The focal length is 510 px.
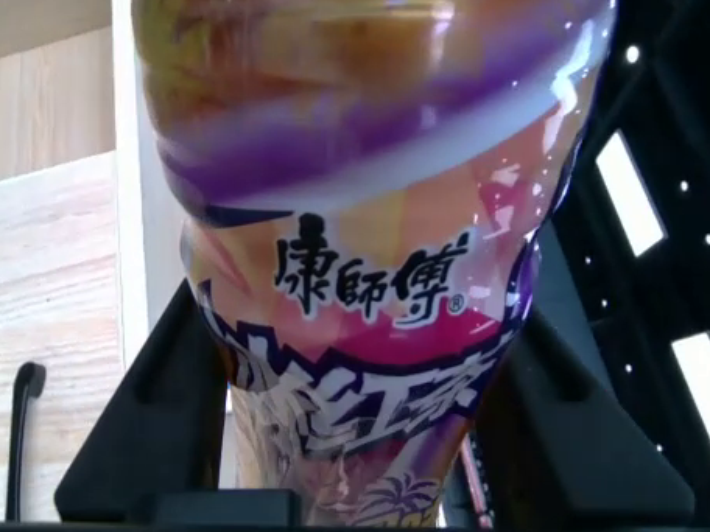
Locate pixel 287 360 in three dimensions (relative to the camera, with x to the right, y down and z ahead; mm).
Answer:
(-10, 14, 74)

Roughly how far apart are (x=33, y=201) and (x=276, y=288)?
0.37 m

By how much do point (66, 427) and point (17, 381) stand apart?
1.61 inches

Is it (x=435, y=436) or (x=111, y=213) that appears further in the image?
(x=111, y=213)

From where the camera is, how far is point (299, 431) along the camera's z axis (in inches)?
3.29

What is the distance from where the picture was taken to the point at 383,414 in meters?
0.08

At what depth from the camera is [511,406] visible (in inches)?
3.36

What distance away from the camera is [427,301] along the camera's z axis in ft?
0.23

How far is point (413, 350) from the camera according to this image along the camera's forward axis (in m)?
0.07

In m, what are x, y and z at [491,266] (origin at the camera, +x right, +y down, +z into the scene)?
(0.017, 0.000, 0.069)

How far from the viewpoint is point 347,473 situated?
0.09 metres

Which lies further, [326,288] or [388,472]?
[388,472]

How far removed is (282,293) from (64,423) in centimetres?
29.5

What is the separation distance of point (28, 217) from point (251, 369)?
0.36m

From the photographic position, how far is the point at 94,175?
353 millimetres

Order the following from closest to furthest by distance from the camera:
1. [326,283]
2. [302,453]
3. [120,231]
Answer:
[326,283] → [302,453] → [120,231]

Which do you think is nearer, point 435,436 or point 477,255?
point 477,255

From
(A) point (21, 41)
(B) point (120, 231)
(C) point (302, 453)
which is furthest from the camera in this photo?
(A) point (21, 41)

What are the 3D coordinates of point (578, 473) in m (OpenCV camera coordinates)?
(0.030, 0.028, 0.071)

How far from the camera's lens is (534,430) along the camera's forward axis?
7.7 cm

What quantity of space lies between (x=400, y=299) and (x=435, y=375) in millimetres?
17

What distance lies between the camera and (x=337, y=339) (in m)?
0.07

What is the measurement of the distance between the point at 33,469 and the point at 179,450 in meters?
0.29
